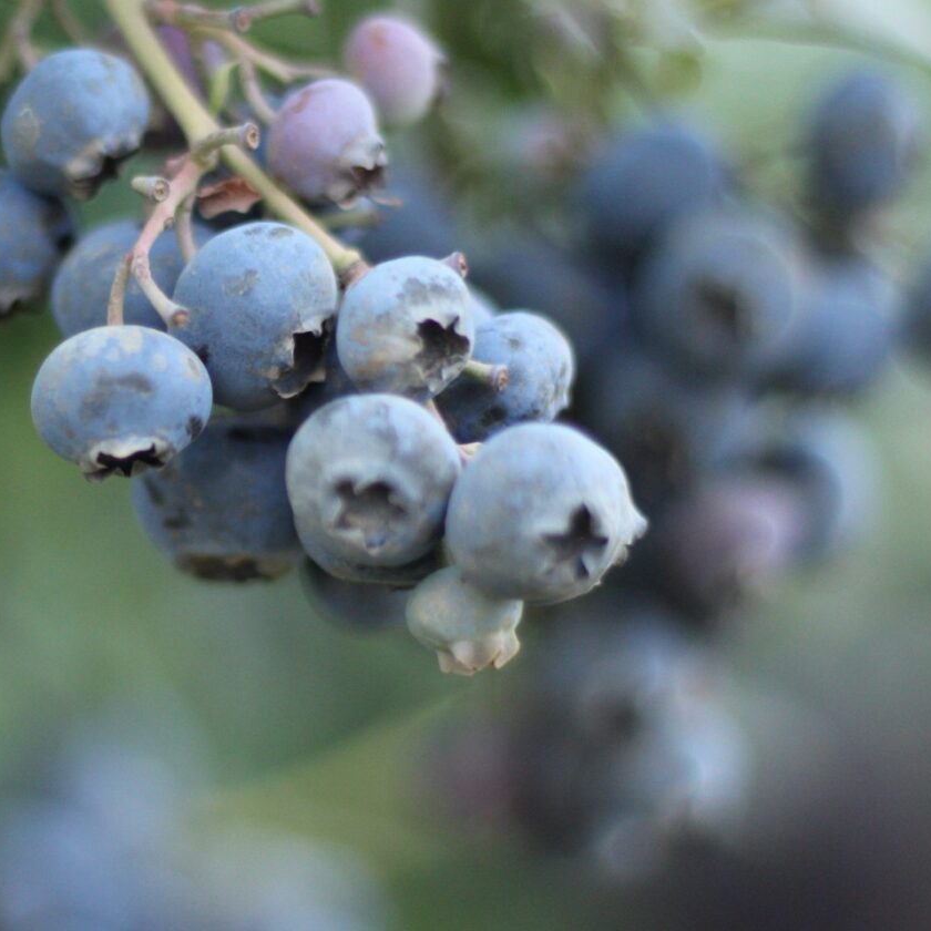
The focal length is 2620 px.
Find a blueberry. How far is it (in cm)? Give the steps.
Pixel: (540, 515)
Edge pixels: (447, 540), (627, 491)
Size in pixels = √((627 - 447)² + (540 - 491)²) = 187 px
Real size ≈ 1.3 cm
Distance = focal length × real size / size in pixels = 2620 × 1.3 / 187 = 18.2 cm
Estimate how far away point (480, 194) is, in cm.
26.4
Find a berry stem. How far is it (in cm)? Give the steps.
Pixel: (154, 232)
Edge pixels: (119, 325), (207, 135)
Size in pixels = √((207 - 119)² + (325 - 135)²) = 209 px
Real size ≈ 1.5 cm
Distance = focal length × real size / size in pixels = 2620 × 1.5 / 209 = 18.8 cm
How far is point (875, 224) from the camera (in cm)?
27.4
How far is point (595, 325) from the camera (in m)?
0.260
